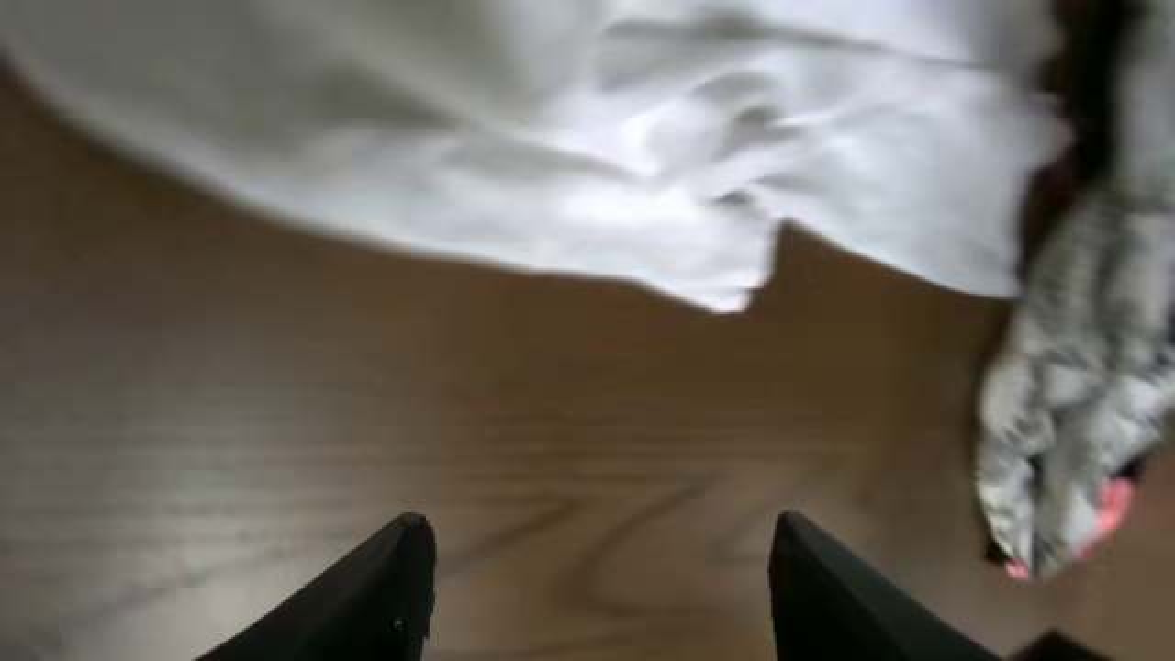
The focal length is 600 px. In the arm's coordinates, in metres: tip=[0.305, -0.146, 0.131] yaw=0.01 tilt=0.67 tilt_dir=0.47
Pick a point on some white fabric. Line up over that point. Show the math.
White fabric: pixel (601, 138)
Spot straight below the gripper: (357, 368)
Offset right in the picture ~ 0.096 m
Offset up in the picture ~ 0.084 m
Picture right, in the arm's axes = (cos(yaw), sin(yaw)) = (cos(0.01), sin(0.01)) = (1.000, 0.010)
Picture up, in the arm's axes = (-sin(yaw), cos(yaw)) = (-0.010, 1.000)
Move = offset right * picture right + offset up * picture up = 0.096 * (1.000, 0.010) + 0.084 * (-0.010, 1.000) = (0.095, 0.085) m
Target = tip + move = (0.305, -0.146) + (0.095, 0.085) = (0.400, -0.061) m
Distance to move = sqrt(0.095**2 + 0.085**2) = 0.127 m
Already lined up (within 0.02 m)? 0.127 >= 0.02, so no
